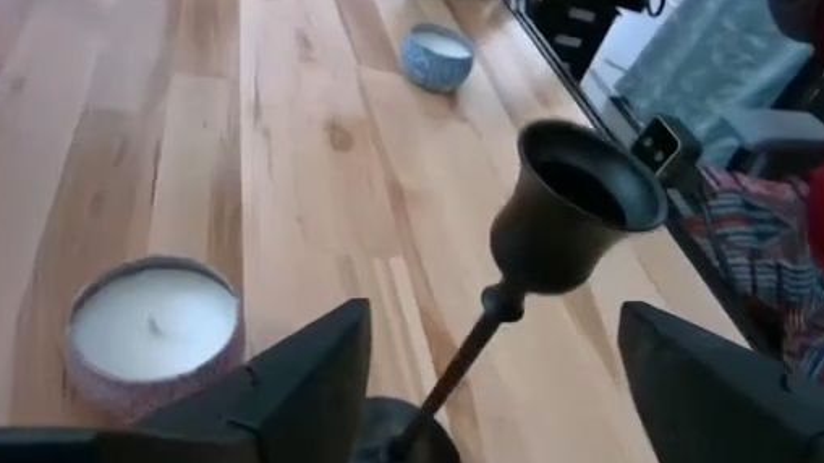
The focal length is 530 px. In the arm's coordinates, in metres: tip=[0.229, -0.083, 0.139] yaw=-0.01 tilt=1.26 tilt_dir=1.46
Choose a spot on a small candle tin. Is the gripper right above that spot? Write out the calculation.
Small candle tin: at (128, 397)
Spot straight below the gripper: (499, 335)
Error right in the image ≈ -0.096 m
Error up in the image ≈ 0.035 m (measured in the arm's xy plane; from this camera angle, the point appears below the landing spot)
Image right, in the arm's axes = (cos(yaw), sin(yaw)) = (cos(-0.01), sin(-0.01)) = (1.000, -0.010)
Image up, in the arm's axes = (-sin(yaw), cos(yaw)) = (0.010, 1.000)
Move = error right · image right + error up · image up = -0.096 · (1.000, -0.010) + 0.035 · (0.010, 1.000) = (-0.096, 0.036) m
New position = tip + move = (0.229, -0.083) + (-0.096, 0.036) = (0.133, -0.047) m
Distance to move = √((-0.096)² + 0.036²) = 0.103 m
Lined up (within 0.02 m)? 0.103 ≥ 0.02, so no
